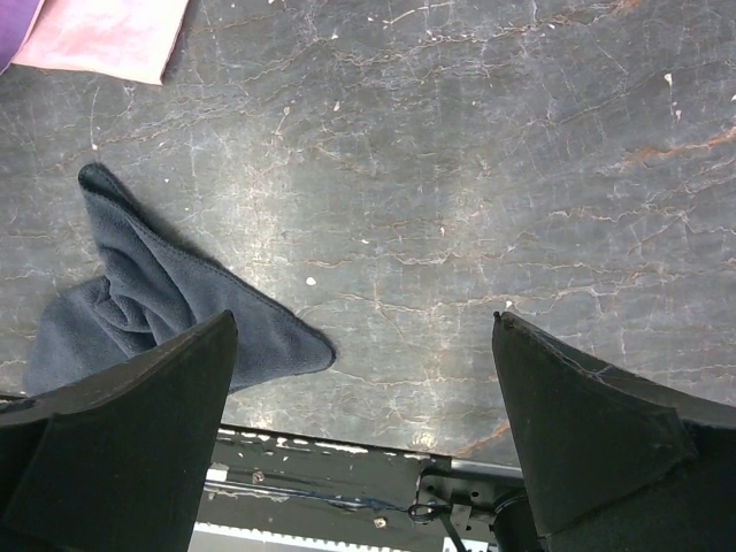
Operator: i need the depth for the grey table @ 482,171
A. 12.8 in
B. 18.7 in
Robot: A
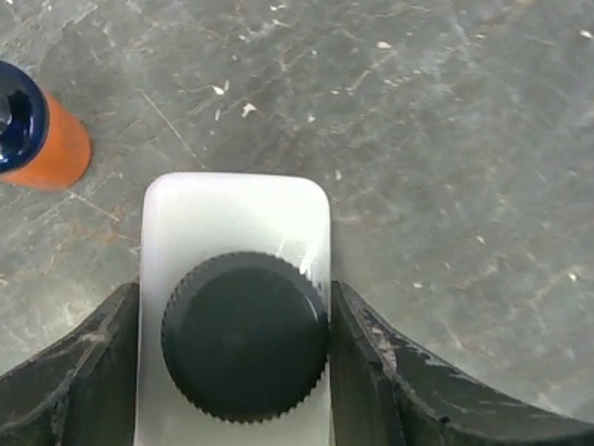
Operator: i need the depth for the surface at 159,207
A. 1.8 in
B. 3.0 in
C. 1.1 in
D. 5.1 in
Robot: D
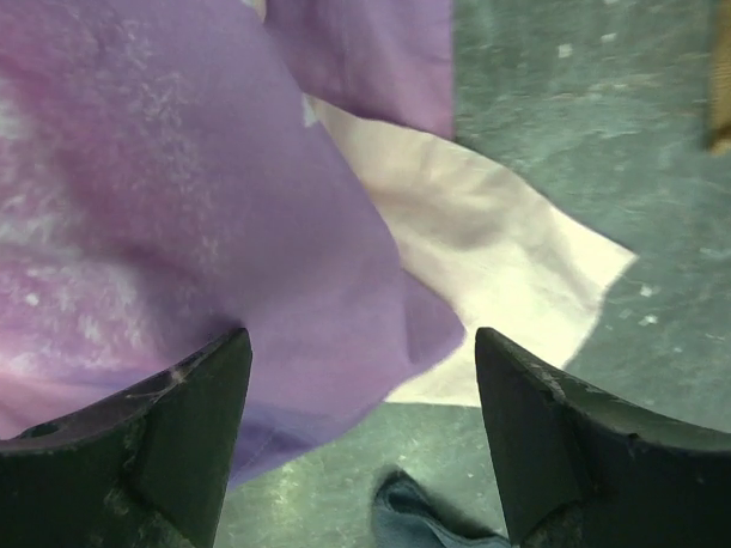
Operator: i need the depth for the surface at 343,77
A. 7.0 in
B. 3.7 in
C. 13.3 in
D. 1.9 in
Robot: A
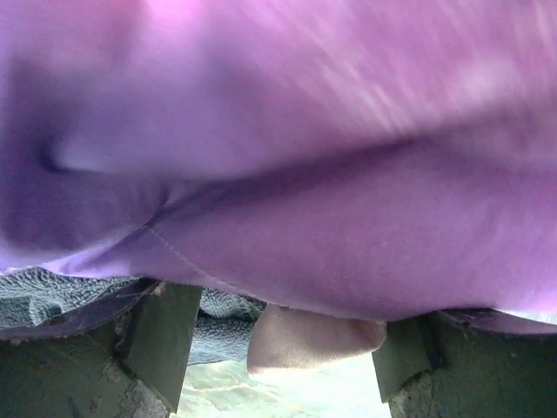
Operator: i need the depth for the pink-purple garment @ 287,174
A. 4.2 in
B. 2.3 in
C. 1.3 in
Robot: A
